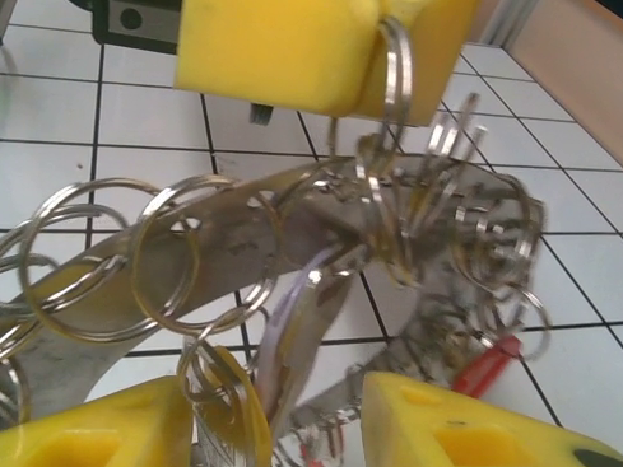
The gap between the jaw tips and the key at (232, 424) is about 0.010 meters.
